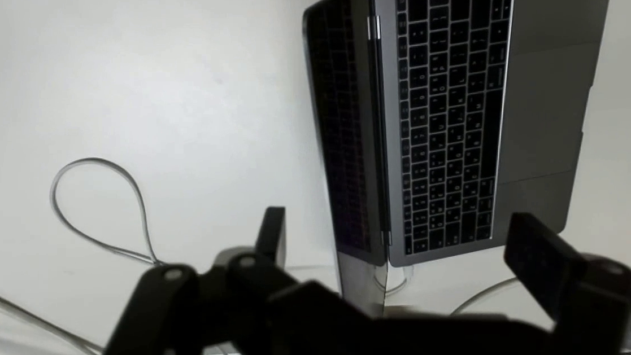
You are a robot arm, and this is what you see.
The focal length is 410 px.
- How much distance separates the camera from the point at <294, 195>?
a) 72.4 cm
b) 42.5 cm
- b
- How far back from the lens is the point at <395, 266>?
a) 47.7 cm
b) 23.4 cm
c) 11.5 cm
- a
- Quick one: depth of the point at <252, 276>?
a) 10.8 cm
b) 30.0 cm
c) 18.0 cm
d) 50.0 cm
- a
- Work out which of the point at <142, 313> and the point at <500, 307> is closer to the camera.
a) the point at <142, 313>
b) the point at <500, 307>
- a
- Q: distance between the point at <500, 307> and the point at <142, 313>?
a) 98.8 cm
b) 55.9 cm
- b
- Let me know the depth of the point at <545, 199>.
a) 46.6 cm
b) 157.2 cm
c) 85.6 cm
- a
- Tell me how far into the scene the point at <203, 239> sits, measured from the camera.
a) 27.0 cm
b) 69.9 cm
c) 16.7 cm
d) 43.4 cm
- d
